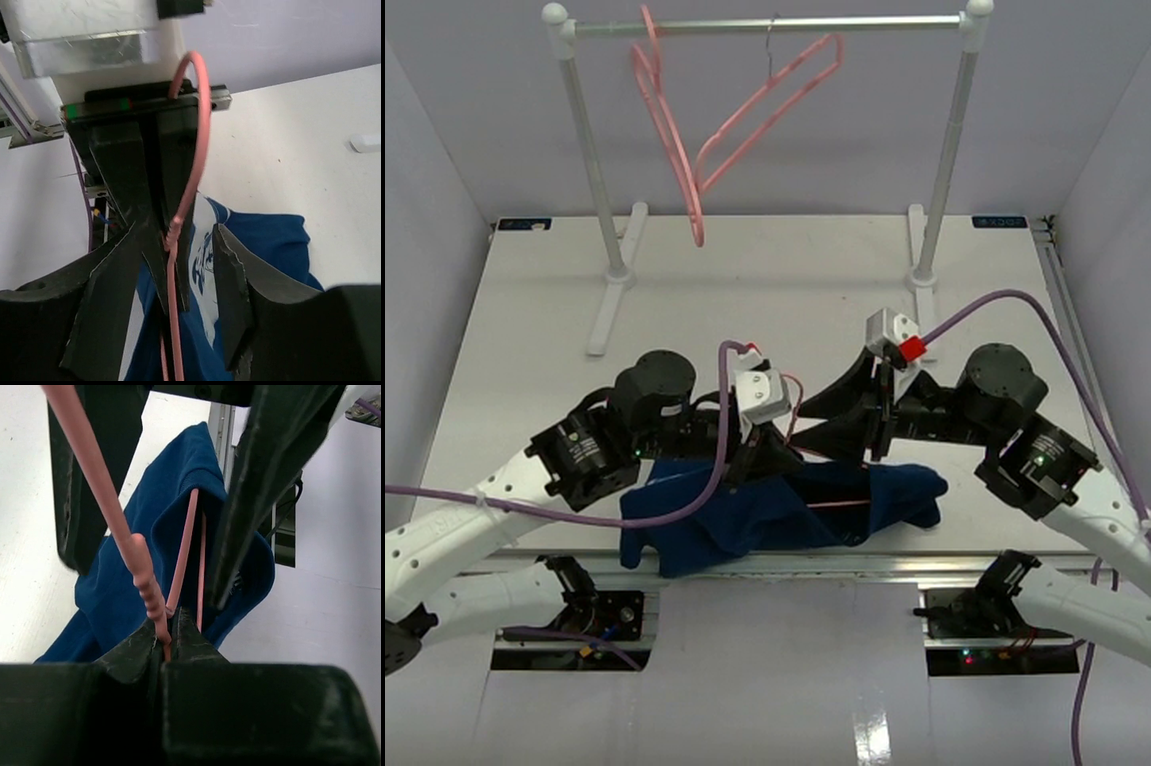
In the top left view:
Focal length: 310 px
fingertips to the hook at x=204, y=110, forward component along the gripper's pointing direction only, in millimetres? 34 millimetres
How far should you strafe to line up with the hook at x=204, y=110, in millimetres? Right: 12 millimetres
